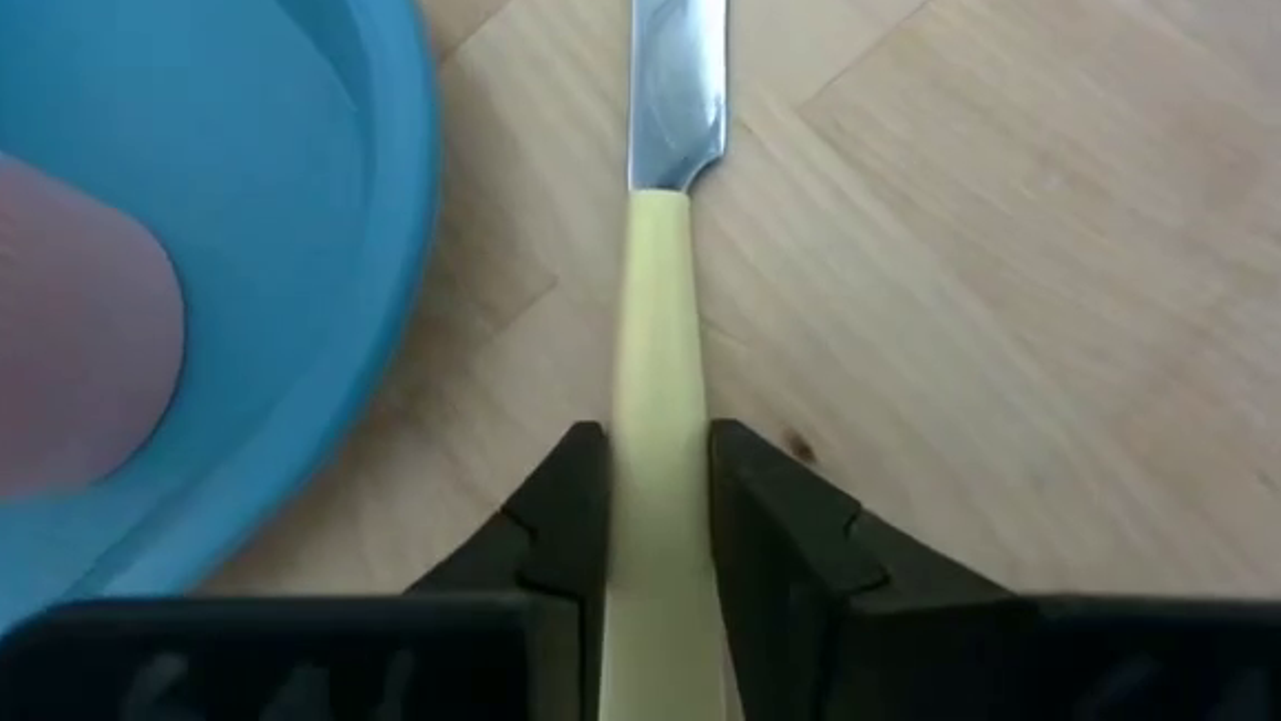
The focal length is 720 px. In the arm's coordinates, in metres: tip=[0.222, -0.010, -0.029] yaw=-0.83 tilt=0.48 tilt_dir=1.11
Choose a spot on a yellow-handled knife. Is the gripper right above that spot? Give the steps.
Yellow-handled knife: pixel (660, 257)
Spot straight below the gripper: (649, 450)
Offset right in the picture ≈ 0.003 m
Offset up in the picture ≈ 0.027 m
Picture right, in the arm's axes = (cos(yaw), sin(yaw)) = (cos(-0.83), sin(-0.83)) = (0.675, -0.738)
Picture up, in the arm's axes = (-sin(yaw), cos(yaw)) = (0.738, 0.675)
Move = offset right × picture right + offset up × picture up = 0.003 × (0.675, -0.738) + 0.027 × (0.738, 0.675) = (0.022, 0.016) m
Target = tip + move = (0.222, -0.010) + (0.022, 0.016) = (0.244, 0.006) m
Distance to move = √(0.022² + 0.016²) = 0.027 m
Lined up (within 0.02 m)? 0.027 ≥ 0.02, so no
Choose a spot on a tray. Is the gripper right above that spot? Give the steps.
Tray: pixel (348, 105)
Spot straight below the gripper: (649, 450)
Offset right in the picture ≈ -0.052 m
Offset up in the picture ≈ 0.059 m
Picture right, in the arm's axes = (cos(yaw), sin(yaw)) = (cos(-0.83), sin(-0.83)) = (0.675, -0.738)
Picture up, in the arm's axes = (-sin(yaw), cos(yaw)) = (0.738, 0.675)
Move = offset right × picture right + offset up × picture up = -0.052 × (0.675, -0.738) + 0.059 × (0.738, 0.675) = (0.008, 0.078) m
Target = tip + move = (0.222, -0.010) + (0.008, 0.078) = (0.230, 0.068) m
Distance to move = √(0.008² + 0.078²) = 0.078 m
Lined up (within 0.02 m)? 0.078 ≥ 0.02, so no
